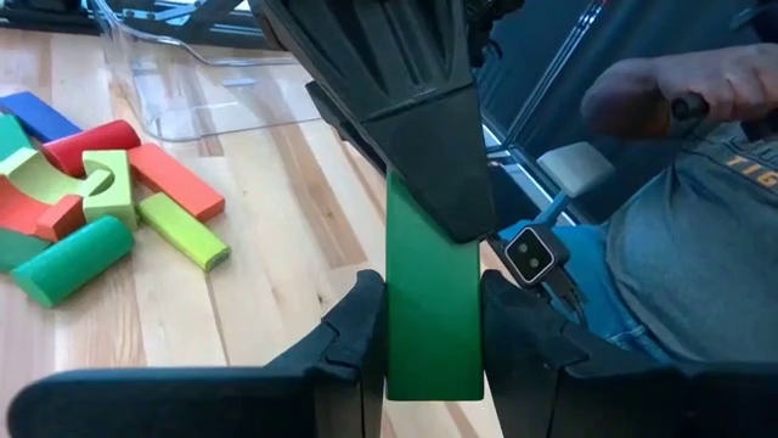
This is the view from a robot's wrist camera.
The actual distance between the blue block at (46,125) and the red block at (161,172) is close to 9.8 centimetres.
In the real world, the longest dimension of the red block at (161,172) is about 9.3 centimetres.
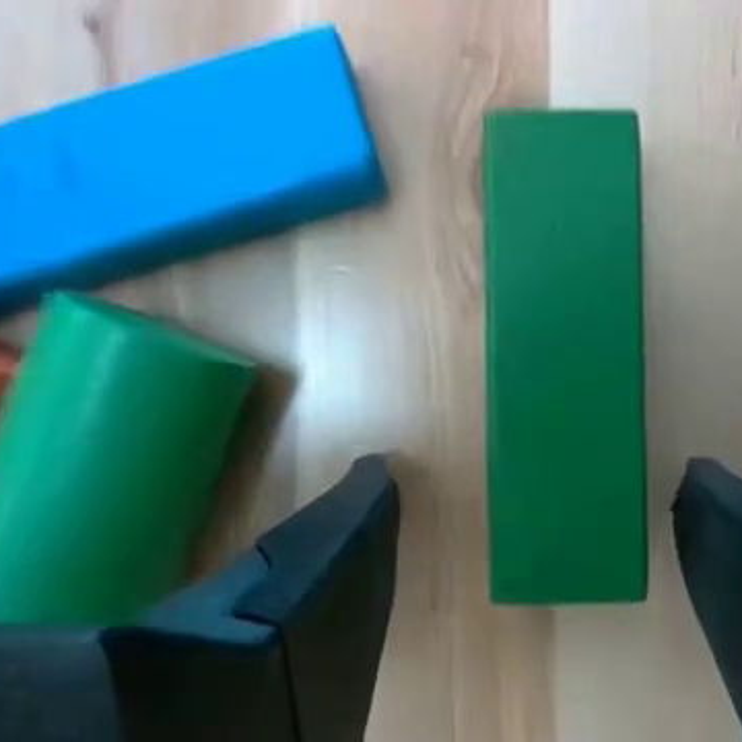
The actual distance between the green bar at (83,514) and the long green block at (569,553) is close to 6.8 centimetres.
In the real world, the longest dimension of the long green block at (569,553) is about 7.5 centimetres.
